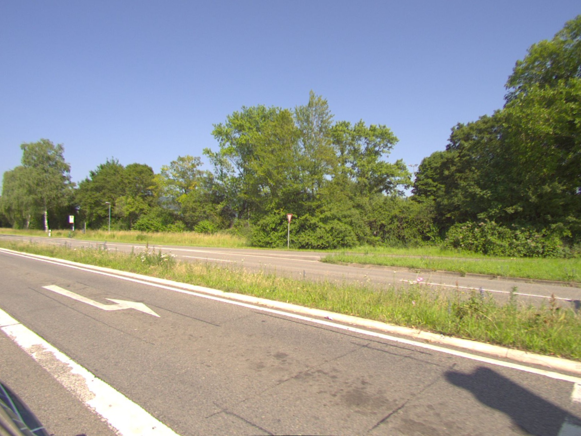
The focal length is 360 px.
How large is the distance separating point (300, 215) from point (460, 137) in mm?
16474

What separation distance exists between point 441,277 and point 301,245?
637 inches

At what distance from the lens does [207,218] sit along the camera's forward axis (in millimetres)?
54531

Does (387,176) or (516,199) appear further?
(387,176)

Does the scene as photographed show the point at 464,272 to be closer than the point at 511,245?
Yes

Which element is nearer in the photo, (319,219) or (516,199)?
(516,199)

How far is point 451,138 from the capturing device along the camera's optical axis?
35.1 meters

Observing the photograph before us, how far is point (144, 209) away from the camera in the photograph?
209 ft

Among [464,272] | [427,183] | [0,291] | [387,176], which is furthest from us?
[427,183]

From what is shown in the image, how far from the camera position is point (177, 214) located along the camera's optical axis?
189 feet

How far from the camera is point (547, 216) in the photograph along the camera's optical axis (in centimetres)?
2083

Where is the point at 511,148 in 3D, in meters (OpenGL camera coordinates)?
(13.28, 4.07, -21.57)

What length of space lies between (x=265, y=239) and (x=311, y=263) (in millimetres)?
13217

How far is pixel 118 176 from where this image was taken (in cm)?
7355

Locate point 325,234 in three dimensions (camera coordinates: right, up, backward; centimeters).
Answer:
(263, -123, -2715)

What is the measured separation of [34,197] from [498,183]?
76.5m

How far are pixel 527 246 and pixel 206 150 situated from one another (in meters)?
40.3

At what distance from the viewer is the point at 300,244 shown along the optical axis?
91.7 feet

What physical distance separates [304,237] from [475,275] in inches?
646

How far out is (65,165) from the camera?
239ft

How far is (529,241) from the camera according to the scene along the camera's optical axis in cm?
2085

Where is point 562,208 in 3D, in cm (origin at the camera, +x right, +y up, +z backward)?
(1609, 55, -2120)

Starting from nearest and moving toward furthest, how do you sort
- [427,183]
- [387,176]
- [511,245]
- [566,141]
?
[511,245], [566,141], [387,176], [427,183]
